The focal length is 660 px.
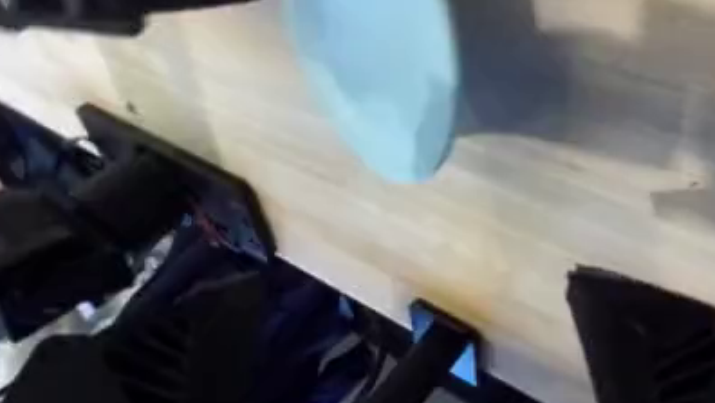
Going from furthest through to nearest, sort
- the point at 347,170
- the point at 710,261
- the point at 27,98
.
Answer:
the point at 27,98 > the point at 347,170 > the point at 710,261

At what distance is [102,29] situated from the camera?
233 mm

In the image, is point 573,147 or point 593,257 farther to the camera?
point 593,257

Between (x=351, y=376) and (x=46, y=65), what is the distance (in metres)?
1.086

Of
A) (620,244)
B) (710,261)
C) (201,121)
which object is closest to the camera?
(710,261)

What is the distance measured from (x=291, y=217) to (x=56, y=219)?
147 millimetres

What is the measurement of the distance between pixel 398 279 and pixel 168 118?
7.61 inches

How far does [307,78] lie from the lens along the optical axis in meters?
0.301

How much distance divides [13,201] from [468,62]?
13.03 inches

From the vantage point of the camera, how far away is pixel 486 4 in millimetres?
219

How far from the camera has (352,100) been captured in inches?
10.59

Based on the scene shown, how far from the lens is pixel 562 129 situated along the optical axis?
0.228 meters

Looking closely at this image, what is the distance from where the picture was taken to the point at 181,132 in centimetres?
45.3

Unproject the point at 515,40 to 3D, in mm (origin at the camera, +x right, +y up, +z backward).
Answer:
(53, 53, -220)

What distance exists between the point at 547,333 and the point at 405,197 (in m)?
0.095

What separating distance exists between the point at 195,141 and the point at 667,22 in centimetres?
32.9

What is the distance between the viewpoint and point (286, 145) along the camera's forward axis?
14.53 inches

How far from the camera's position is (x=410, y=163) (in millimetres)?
238

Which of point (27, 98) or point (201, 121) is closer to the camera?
point (201, 121)

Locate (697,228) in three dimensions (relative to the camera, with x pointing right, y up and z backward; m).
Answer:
(0.114, -0.009, -0.213)

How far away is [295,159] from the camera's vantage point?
1.218ft

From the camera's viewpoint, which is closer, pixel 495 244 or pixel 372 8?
pixel 372 8

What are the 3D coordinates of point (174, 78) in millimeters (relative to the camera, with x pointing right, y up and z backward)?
(-109, 73, -411)
